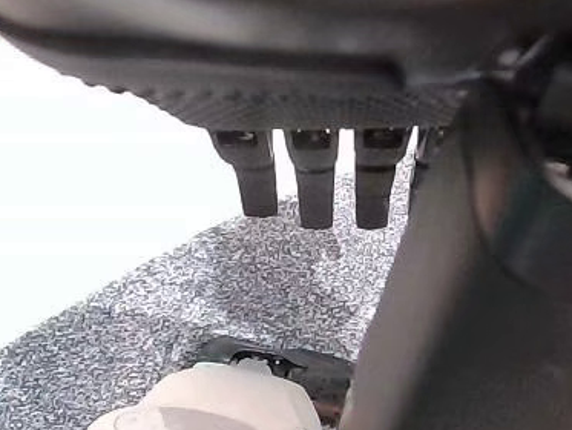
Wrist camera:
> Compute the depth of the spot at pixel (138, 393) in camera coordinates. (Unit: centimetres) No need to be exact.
That's 48 cm.
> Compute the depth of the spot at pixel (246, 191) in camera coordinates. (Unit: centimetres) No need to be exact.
That's 16 cm.
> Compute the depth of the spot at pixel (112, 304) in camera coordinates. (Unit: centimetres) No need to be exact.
That's 51 cm.
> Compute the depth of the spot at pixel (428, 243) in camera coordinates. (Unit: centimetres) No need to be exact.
That's 7 cm.
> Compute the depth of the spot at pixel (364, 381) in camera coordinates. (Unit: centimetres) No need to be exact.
That's 9 cm.
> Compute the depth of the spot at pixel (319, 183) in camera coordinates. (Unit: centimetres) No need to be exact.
That's 19 cm.
